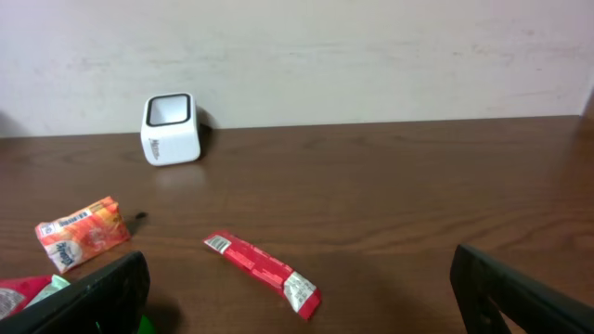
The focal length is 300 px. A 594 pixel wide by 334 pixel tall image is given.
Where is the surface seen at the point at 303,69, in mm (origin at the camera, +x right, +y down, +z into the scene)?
(17, -175, 545)

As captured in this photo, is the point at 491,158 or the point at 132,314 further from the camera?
the point at 491,158

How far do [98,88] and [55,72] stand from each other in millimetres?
80

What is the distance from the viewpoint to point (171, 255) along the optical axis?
324 mm

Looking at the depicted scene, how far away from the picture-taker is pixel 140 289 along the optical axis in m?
0.09

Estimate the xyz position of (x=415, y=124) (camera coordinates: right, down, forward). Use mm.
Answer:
(232, -79, 577)

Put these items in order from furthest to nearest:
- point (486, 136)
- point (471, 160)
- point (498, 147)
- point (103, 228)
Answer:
point (486, 136)
point (498, 147)
point (471, 160)
point (103, 228)

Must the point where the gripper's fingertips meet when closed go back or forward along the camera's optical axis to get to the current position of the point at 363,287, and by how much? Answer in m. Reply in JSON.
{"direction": "forward", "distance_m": 0.181}

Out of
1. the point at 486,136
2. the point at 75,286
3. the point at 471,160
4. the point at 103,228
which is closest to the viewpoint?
the point at 75,286

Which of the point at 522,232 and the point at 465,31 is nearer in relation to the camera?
the point at 522,232

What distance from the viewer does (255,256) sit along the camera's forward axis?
0.968ft

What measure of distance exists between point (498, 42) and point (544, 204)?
0.30 m

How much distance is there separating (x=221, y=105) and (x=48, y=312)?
55.5 cm

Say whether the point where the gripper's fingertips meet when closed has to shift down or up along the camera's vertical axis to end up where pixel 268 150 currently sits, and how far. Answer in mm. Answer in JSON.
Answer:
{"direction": "up", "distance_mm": 61}

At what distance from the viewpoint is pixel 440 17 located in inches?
19.38

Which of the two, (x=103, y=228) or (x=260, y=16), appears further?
(x=260, y=16)

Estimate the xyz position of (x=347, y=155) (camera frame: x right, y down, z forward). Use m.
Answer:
(0.086, -0.017, 0.489)

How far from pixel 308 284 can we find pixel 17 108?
705 millimetres

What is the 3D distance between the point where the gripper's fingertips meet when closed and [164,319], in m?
0.22

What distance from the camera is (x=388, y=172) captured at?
1.446ft

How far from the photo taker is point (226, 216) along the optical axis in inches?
14.75

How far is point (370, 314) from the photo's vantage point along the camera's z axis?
0.25m

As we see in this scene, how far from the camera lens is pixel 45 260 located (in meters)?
0.33

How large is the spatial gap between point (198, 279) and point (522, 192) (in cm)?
40.3

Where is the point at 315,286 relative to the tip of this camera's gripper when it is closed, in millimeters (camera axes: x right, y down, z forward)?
(18, 71, 170)

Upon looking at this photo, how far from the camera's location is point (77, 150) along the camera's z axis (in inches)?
22.35

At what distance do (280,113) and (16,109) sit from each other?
0.54 metres
